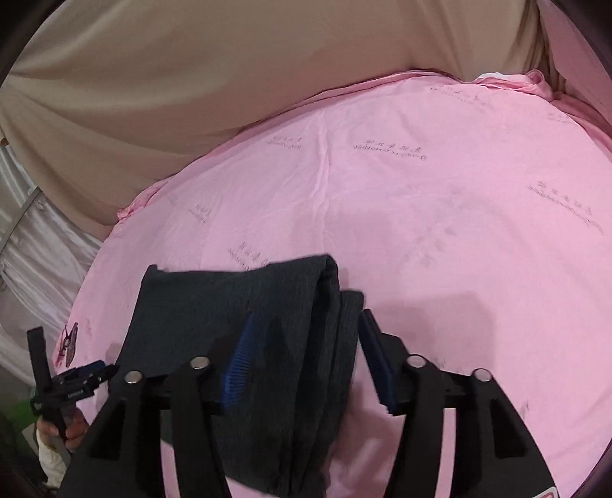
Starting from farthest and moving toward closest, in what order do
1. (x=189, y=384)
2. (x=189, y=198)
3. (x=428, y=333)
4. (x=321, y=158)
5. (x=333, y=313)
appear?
(x=189, y=198), (x=321, y=158), (x=333, y=313), (x=428, y=333), (x=189, y=384)

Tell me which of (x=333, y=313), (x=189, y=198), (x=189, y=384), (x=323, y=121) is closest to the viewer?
(x=189, y=384)

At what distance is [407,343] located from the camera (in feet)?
0.41

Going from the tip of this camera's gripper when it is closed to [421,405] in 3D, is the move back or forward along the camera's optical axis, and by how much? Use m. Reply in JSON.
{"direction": "back", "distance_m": 0.078}

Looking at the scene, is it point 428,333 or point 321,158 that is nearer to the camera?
point 428,333

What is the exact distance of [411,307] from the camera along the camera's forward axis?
136 mm

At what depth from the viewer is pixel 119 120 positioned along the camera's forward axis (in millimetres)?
344

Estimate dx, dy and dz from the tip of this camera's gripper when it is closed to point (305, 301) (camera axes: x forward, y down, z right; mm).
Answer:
(24, -8, 1)

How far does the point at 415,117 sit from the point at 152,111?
1.562 feet

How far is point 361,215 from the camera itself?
0.20 meters

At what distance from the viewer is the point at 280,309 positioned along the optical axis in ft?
0.52

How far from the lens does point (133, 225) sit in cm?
59.8

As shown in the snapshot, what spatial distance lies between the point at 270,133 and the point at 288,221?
0.892ft

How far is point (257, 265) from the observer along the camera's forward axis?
0.23 meters

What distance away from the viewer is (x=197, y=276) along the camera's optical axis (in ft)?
0.81

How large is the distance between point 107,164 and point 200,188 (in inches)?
16.16

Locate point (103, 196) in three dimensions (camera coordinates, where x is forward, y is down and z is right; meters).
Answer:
(0.627, -0.223, -0.734)

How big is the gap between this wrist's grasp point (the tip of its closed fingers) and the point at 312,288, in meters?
0.03

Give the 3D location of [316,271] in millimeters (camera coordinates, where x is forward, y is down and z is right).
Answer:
(163, 10, 10)

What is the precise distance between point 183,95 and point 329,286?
0.43 metres

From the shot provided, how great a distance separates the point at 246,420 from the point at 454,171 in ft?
0.85

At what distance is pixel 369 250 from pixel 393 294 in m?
0.04

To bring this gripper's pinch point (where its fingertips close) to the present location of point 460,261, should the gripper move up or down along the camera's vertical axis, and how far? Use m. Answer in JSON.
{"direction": "up", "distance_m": 0.034}

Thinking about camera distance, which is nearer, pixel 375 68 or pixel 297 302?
pixel 297 302

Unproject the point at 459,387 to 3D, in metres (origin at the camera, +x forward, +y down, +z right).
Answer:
(0.061, 0.046, 0.056)

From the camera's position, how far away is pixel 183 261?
0.30 metres

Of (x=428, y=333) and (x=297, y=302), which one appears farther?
(x=297, y=302)
